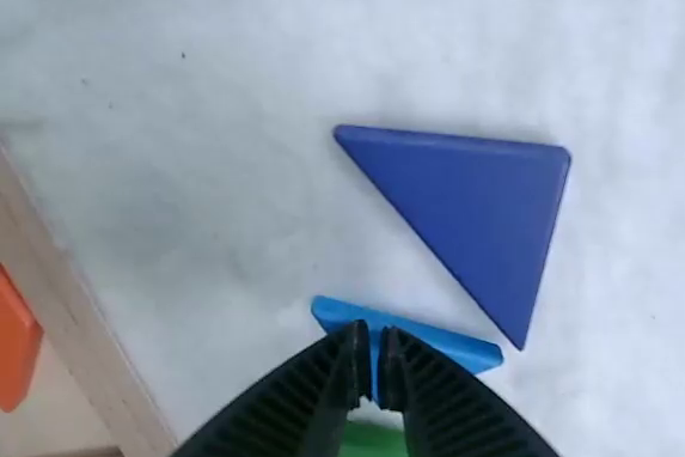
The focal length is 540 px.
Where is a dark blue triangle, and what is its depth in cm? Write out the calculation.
Location: (472, 208)
Opposite edges: (424, 242), (537, 144)
Size in pixels = sqrt((537 - 424)**2 + (242 - 144)**2) = 150 px
Actual size ~ 2.9 cm
Depth = focal length * actual size / size in pixels = 540 * 2.9 / 150 = 10.4 cm
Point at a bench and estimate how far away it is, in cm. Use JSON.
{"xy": [598, 47], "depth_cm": 9.9}
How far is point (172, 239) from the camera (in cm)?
12.3
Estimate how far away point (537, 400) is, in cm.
14.0
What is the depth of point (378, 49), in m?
0.101
